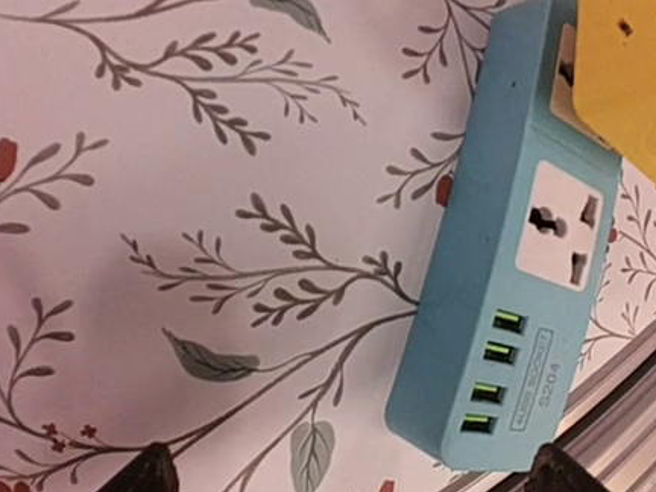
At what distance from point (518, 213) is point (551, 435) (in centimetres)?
7.5

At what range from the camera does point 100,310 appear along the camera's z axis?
128mm

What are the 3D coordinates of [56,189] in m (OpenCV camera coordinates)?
(-0.071, -0.014, 0.122)

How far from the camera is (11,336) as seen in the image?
0.12 m

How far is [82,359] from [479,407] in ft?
0.36

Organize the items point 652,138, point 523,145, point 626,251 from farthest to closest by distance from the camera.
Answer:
point 626,251 → point 523,145 → point 652,138

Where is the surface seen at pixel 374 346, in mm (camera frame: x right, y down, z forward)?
(14, 32, 159)

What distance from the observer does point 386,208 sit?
0.16 meters

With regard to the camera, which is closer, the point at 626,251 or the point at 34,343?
the point at 34,343

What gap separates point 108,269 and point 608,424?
22.8 cm

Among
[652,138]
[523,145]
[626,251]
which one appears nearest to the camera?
[652,138]

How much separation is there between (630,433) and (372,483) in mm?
149

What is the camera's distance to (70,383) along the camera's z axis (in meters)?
0.13

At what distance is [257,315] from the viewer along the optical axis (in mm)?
145

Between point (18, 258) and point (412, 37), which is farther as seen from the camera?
point (412, 37)

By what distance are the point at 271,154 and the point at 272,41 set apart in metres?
0.03

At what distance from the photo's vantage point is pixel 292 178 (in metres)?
0.15

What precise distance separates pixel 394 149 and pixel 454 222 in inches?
1.17

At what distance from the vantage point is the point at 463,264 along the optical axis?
0.491 ft

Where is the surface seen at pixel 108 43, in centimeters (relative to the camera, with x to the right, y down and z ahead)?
(-6.0, -5.4, 12.4)

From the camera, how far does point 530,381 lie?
146 millimetres

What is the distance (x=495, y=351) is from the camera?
0.470 feet
